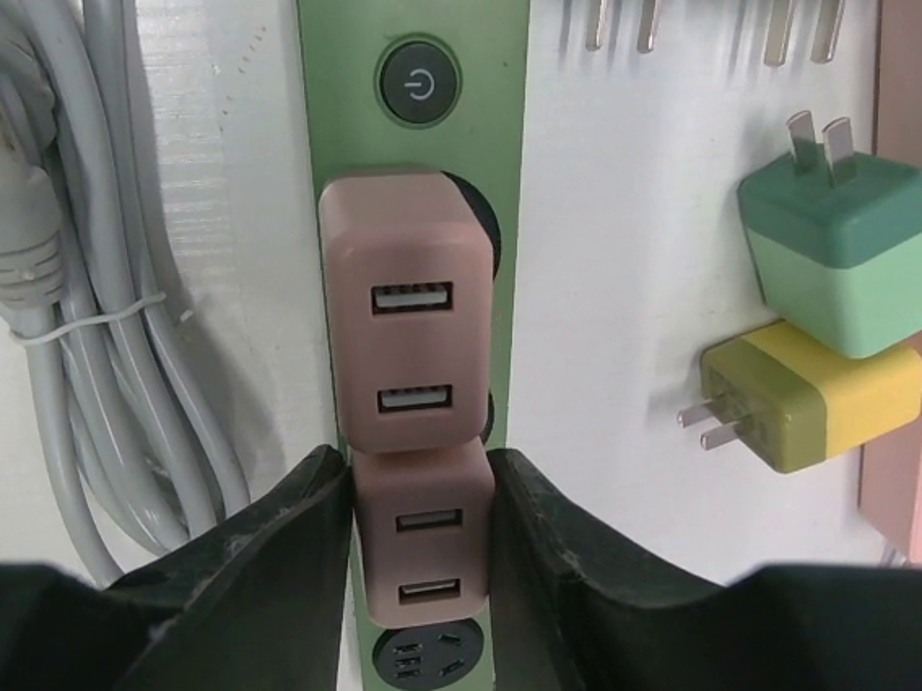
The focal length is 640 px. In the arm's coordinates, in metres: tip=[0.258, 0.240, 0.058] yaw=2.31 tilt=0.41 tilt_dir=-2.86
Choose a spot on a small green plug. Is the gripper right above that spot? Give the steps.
Small green plug: at (841, 221)
Where the gripper would land: (419, 455)
Gap right in the image ≈ 0.102 m
Gap up in the image ≈ 0.049 m
Image right, in the arm's axes = (cos(yaw), sin(yaw)) = (cos(2.31), sin(2.31)) = (-0.674, 0.739)
Image up, in the arm's axes = (-sin(yaw), cos(yaw)) = (-0.739, -0.674)
Move = gap right * image right + gap up * image up = 0.102 * (-0.674, 0.739) + 0.049 * (-0.739, -0.674) = (-0.105, 0.042) m
New position = tip + move = (0.258, 0.240) + (-0.105, 0.042) = (0.153, 0.282) m
Length of the move = sqrt((-0.105)^2 + 0.042^2) = 0.113 m
Lined up (within 0.02 m)? 0.113 >= 0.02, so no
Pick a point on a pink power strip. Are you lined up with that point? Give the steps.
Pink power strip: at (909, 465)
Where the gripper would land: (419, 455)
Gap right in the image ≈ 0.172 m
Gap up in the image ≈ -0.041 m
Image right, in the arm's axes = (cos(yaw), sin(yaw)) = (cos(2.31), sin(2.31)) = (-0.674, 0.739)
Image up, in the arm's axes = (-sin(yaw), cos(yaw)) = (-0.739, -0.674)
Move = gap right * image right + gap up * image up = 0.172 * (-0.674, 0.739) + (-0.041) * (-0.739, -0.674) = (-0.086, 0.155) m
New position = tip + move = (0.258, 0.240) + (-0.086, 0.155) = (0.172, 0.395) m
Length of the move = sqrt((-0.086)^2 + 0.155^2) = 0.177 m
Lined up (within 0.02 m)? 0.177 >= 0.02, so no
